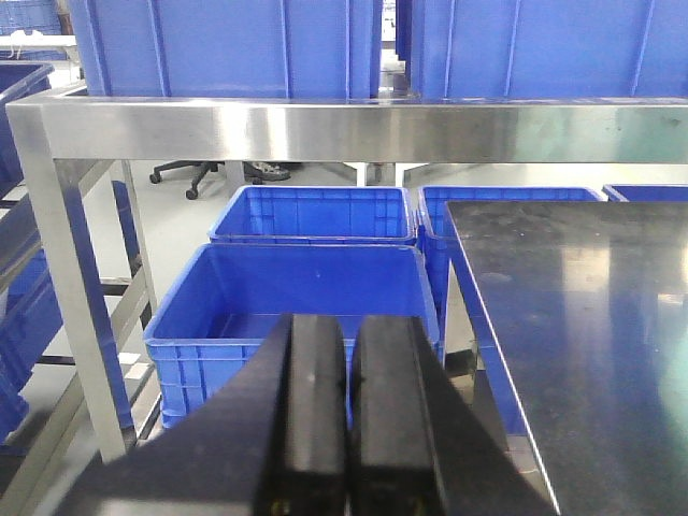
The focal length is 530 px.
Can you estimate how far the spot at [520, 369] is from the tabletop at [581, 302]? 102 mm
In this picture, how far from the camera is the tabletop at [581, 302]? 397 mm
So how far away from us is the steel shelf post at [63, 270] in this picture? 605 mm
The spot at [362, 420] or the spot at [141, 270], which one's closer? the spot at [362, 420]
Tell me: the spot at [262, 49] or the spot at [203, 376], which is nearer the camera? the spot at [262, 49]
How much farther from the camera is the spot at [310, 256] than the spot at [573, 374]? 680 mm
Tell me the distance from the viewpoint to the spot at [520, 369]. 330 mm
